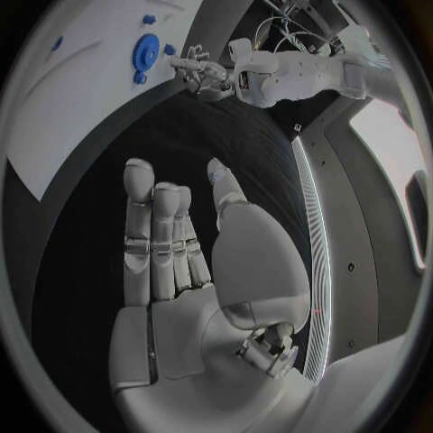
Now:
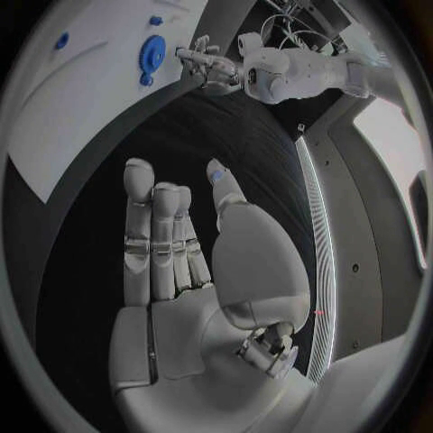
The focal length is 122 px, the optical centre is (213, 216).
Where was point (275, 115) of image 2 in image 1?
[271, 114]
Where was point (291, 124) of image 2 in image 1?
[288, 124]
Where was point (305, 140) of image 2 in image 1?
[301, 140]
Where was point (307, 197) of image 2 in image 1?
[302, 196]
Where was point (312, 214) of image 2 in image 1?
[308, 212]
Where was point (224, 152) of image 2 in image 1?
[221, 152]
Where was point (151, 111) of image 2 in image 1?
[145, 109]
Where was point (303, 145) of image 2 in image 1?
[299, 145]
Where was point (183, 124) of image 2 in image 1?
[179, 124]
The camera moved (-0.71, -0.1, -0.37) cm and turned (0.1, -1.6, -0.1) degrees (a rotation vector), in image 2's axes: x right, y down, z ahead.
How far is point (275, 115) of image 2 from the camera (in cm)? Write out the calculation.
Match in image 1: (271, 114)
Lens distortion: too large to triangulate
Depth by eye ≈ 208.3 cm
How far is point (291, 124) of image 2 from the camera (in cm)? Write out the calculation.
Match in image 1: (288, 124)
Lens distortion: too large to triangulate
Depth by eye ≈ 203.9 cm
